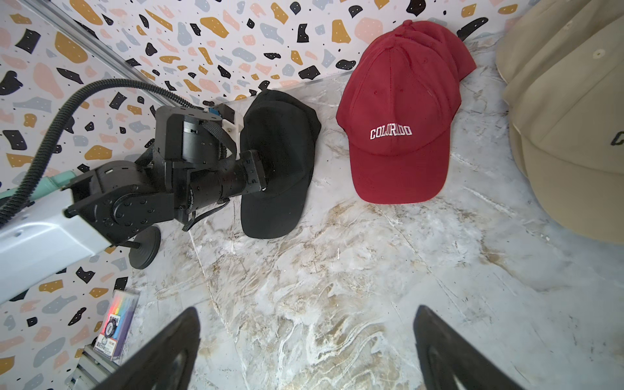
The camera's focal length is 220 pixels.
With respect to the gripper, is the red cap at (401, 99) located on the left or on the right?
From what I can see, right.

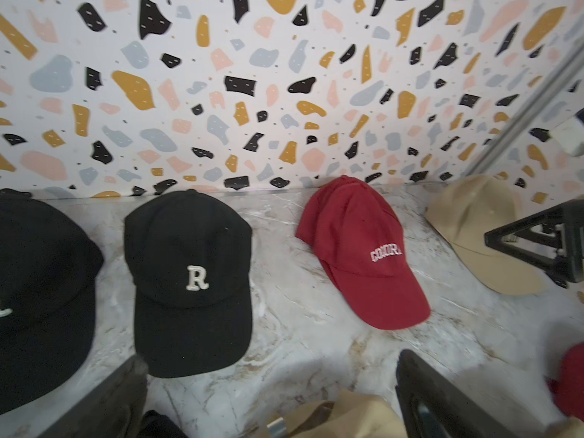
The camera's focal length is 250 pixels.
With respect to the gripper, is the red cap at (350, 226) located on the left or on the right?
From what I can see, right.

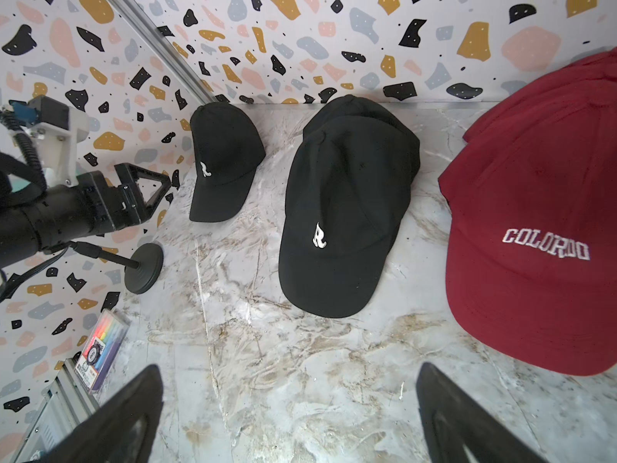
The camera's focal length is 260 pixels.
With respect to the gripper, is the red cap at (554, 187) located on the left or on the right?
From what I can see, right.

